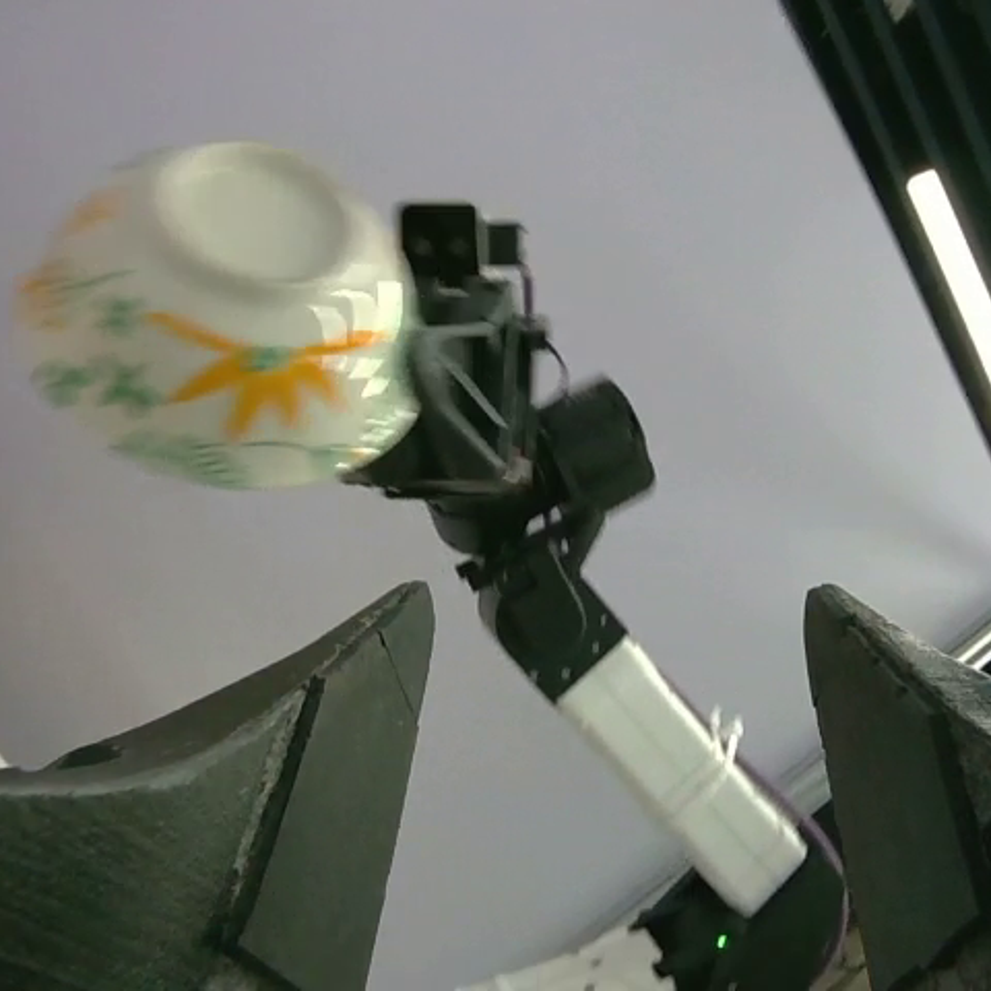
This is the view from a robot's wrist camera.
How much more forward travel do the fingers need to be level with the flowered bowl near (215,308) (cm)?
Approx. 11.4 cm
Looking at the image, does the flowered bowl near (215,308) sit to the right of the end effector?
No
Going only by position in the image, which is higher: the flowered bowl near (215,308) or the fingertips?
The flowered bowl near (215,308)
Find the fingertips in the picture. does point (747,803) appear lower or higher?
Lower
